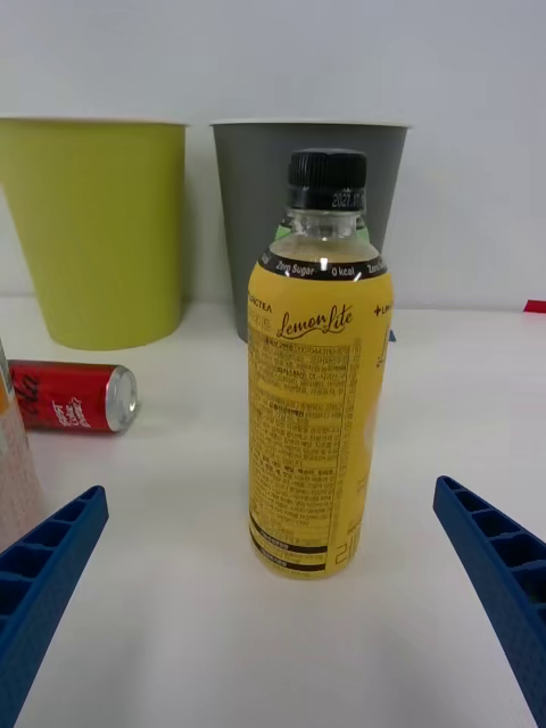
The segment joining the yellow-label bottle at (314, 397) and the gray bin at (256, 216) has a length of 11.6 in.
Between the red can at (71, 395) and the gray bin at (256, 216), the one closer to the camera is the red can.
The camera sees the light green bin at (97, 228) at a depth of 17.1 in.
